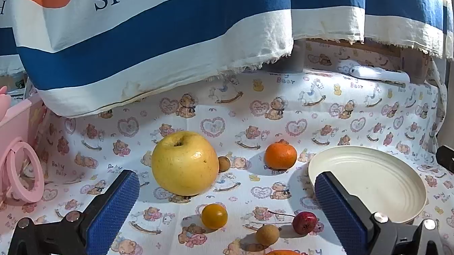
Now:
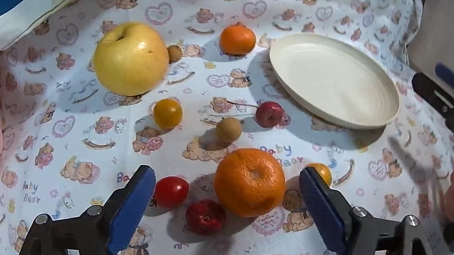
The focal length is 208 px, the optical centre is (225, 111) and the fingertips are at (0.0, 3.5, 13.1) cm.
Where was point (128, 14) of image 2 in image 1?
[185, 122]
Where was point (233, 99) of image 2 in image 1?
[273, 209]
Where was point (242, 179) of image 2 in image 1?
out of view
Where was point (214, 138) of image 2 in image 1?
[254, 242]
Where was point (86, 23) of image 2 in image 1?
[147, 121]
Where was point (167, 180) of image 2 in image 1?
out of view
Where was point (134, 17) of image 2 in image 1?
[191, 126]
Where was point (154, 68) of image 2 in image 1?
[206, 176]
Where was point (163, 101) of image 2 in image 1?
[211, 206]
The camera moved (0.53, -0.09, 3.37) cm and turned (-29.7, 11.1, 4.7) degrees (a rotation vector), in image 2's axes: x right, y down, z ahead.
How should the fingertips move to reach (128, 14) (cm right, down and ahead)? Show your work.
Match in image 1: (185, 122)
Lens distortion: too large to triangulate
Estimated depth ≈ 22.4 cm
Right of the camera ≈ -12.5 cm
Down from the camera ≈ -12.5 cm
From the fingertips = (right, down, depth) - fingertips = (-12.5, -12.5, 22.4) - (0.0, 3.5, 13.1) = (-12.5, -16.0, 9.3) cm
Would closing now pinch that exact spot? no
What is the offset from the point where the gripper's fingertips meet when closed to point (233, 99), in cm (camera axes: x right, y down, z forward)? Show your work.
Match in image 1: (273, 209)
Lens distortion: too large to triangulate
Estimated depth ≈ 23.0 cm
Right of the camera = (x - centre x) * depth / focal length = (233 - 225) * 23.0 / 208 = 0.9 cm
Down from the camera = (y - centre y) * depth / focal length = (99 - 111) * 23.0 / 208 = -1.3 cm
From the fingertips = (right, down, depth) - fingertips = (0.9, -1.3, 23.0) - (0.0, 3.5, 13.1) = (0.9, -4.8, 9.9) cm
Would closing now pinch that exact spot? no
